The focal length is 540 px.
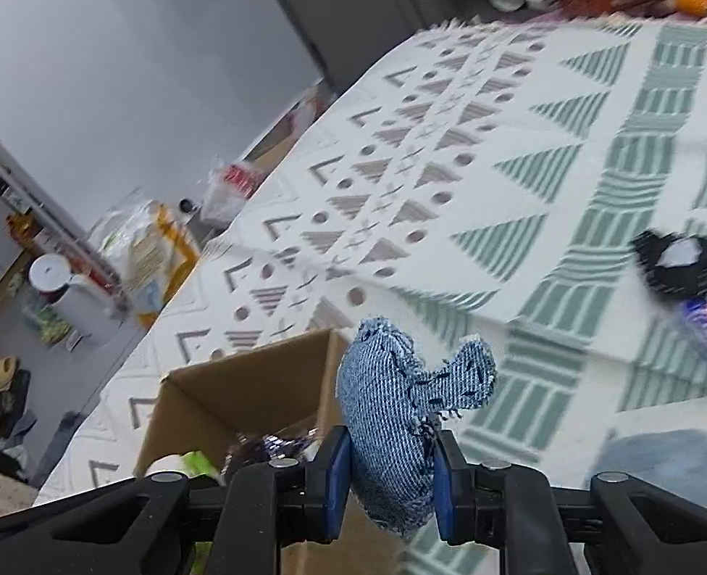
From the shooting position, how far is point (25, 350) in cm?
175.1

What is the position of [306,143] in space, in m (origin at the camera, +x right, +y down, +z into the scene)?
(-0.058, -0.172, 0.635)

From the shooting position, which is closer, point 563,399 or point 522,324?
point 563,399

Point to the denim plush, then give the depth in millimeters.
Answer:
(399, 412), 126 millimeters

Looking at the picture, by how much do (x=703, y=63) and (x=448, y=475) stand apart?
1.652ft

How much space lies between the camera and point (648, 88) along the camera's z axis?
1.379 feet

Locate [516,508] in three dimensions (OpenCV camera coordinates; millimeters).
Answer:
(25, 35, 77)

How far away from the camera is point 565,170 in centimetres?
41.1

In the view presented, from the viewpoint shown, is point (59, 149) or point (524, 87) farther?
point (59, 149)

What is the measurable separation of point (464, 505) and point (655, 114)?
0.433 meters

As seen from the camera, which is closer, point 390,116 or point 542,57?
point 542,57

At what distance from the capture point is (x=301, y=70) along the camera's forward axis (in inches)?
66.13

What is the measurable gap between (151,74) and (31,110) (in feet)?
1.147

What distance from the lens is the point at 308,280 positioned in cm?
46.9

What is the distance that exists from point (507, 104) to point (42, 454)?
4.876 ft

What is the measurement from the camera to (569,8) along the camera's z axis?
56.6 cm

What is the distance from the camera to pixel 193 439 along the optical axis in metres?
0.366

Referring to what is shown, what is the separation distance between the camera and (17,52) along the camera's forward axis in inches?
41.76
